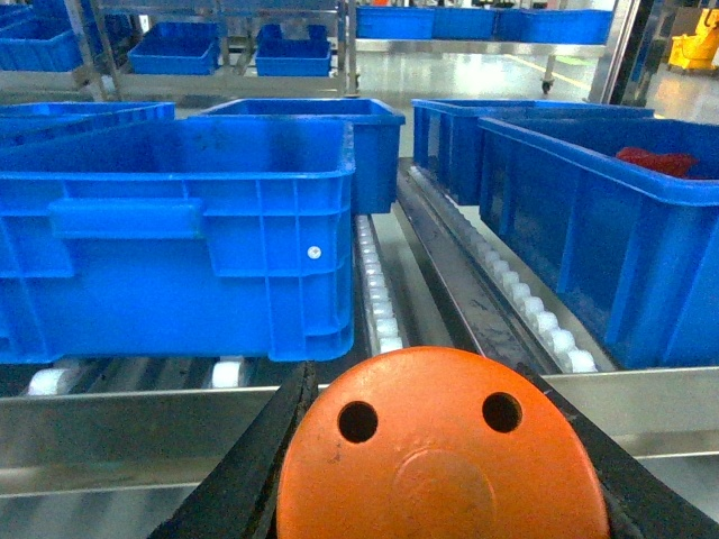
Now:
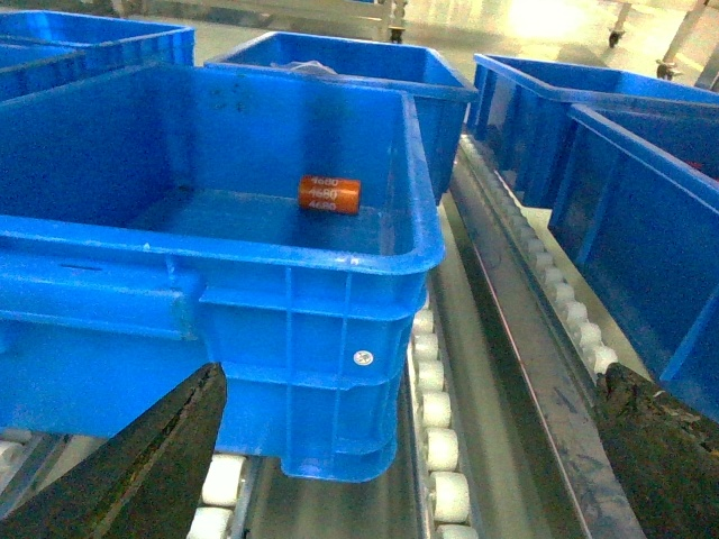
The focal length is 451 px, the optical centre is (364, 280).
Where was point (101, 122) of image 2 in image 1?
[112, 160]
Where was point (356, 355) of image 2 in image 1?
[309, 250]
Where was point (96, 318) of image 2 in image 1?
[139, 230]
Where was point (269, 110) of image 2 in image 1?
[241, 146]
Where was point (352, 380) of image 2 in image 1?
[309, 270]
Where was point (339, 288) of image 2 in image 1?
[291, 197]
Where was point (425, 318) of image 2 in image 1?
[378, 279]
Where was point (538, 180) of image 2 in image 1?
[466, 184]
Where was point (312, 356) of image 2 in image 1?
[280, 253]
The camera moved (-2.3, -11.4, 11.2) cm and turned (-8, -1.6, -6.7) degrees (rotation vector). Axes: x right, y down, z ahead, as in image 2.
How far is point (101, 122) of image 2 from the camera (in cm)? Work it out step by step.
Match in image 1: (112, 160)
Lens distortion: small
Corrected for the turn = (112, 160) rotated by (8, 1.6, 6.7) degrees = (135, 62)
Shift in y = 62 - 122 = -60 px
Pixels from centre = 62 - 280 = -218 px
Depth = (focal length * move down - pixels from centre * move ahead) / shift = (451 * (-11.4) - (-218) * 11.2) / (-60) = (-5141.4 - (-2441.6)) / (-60) = -2699.8 / (-60) = 45.0 cm
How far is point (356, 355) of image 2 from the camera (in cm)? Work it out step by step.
Match in image 1: (309, 250)
Lens distortion: small
Corrected for the turn = (309, 250) rotated by (8, 1.6, 6.7) degrees = (328, 180)
Shift in y = 180 - 355 = -175 px
Pixels from centre = 180 - 280 = -100 px
Depth = (focal length * move down - pixels from centre * move ahead) / shift = (451 * (-11.4) - (-100) * 11.2) / (-175) = (-5141.4 - (-1120)) / (-175) = -4021.4 / (-175) = 23.0 cm
